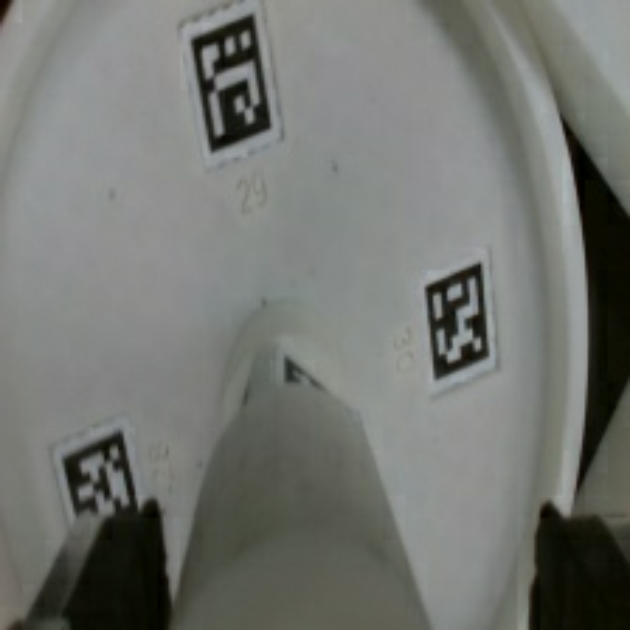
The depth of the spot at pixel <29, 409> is 143 millimetres.
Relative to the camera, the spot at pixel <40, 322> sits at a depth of 140 millimetres.
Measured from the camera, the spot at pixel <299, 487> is 68 millimetres away.
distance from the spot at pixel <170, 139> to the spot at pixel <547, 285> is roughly 129 millimetres
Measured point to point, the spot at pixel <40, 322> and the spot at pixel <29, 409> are 17 millimetres apart.
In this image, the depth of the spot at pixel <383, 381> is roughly 156 millimetres.
